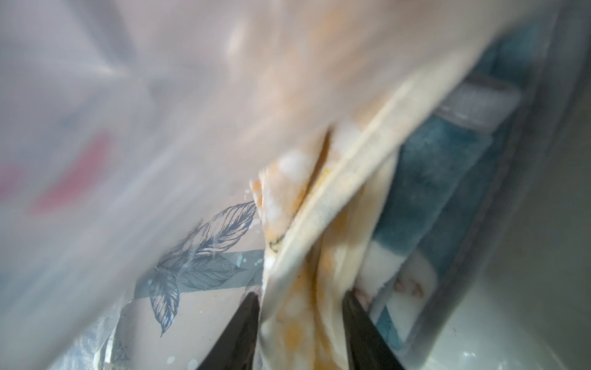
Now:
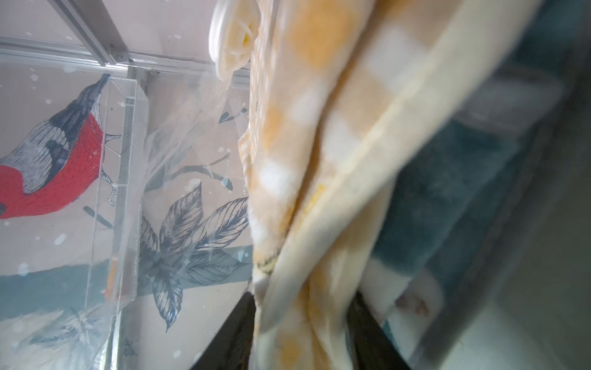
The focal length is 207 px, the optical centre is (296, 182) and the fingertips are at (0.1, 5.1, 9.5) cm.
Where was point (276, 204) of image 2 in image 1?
[292, 185]
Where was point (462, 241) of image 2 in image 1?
[452, 228]
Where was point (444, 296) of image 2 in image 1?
[436, 278]
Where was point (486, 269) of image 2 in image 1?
[473, 251]
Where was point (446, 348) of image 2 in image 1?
[439, 326]
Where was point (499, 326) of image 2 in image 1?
[486, 308]
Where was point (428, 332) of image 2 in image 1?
[423, 312]
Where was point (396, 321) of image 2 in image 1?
[394, 304]
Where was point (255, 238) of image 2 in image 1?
[270, 216]
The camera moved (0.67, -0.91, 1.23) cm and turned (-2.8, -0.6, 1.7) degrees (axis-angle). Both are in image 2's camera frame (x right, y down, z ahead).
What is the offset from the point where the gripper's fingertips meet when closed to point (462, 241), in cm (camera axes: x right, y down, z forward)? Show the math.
Same point in image 1: (452, 228)
Lens distortion: small
With the camera's turn undone = (452, 228) rotated by (2.8, 0.6, -1.7) degrees = (455, 213)
Shift in y = 213 − 241 = -28 px
Pixels from centre = 213 − 182 = 31 px
Depth = (focal length × move down − pixels from centre × move ahead) / shift = (207 × (-0.91) − 31 × 1.23) / (-28) = (-188.37 − 38.13) / (-28) = -226.5 / (-28) = 8.1 cm
Right of the camera ≈ 6.5 cm
Down from the camera ≈ 2.1 cm
From the fingertips = (right, down, depth) − fingertips = (6.5, 2.1, 8.1) − (0.1, 5.1, 9.5) = (6.4, -3.0, -1.4) cm
Between the fingers? no
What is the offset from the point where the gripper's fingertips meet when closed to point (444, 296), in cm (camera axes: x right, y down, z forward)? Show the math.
Same point in image 1: (436, 278)
Lens distortion: small
With the camera's turn undone = (436, 278) rotated by (2.8, 0.6, -1.7) degrees = (439, 262)
Shift in y = 262 − 296 = -34 px
Pixels from centre = 262 − 182 = 80 px
Depth = (focal length × move down − pixels from centre × move ahead) / shift = (207 × (-0.91) − 80 × 1.23) / (-34) = (-188.37 − 98.4) / (-34) = -286.77 / (-34) = 8.4 cm
Right of the camera ≈ 6.0 cm
Down from the camera ≈ 4.3 cm
From the fingertips = (right, down, depth) − fingertips = (6.0, 4.3, 8.4) − (0.1, 5.1, 9.5) = (5.9, -0.8, -1.1) cm
Between the fingers? no
